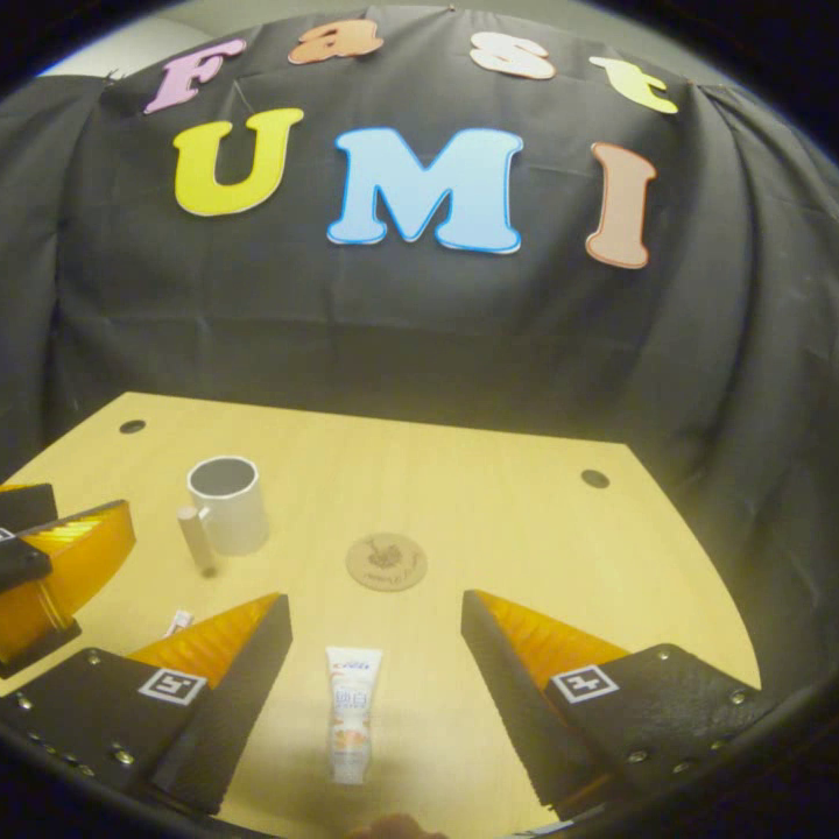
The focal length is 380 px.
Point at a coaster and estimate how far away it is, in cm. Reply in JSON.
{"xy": [387, 561], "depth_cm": 39.9}
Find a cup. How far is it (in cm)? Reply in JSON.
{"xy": [230, 503], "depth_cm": 34.5}
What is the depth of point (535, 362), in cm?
68.6
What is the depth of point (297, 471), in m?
0.567
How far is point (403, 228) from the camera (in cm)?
61.5
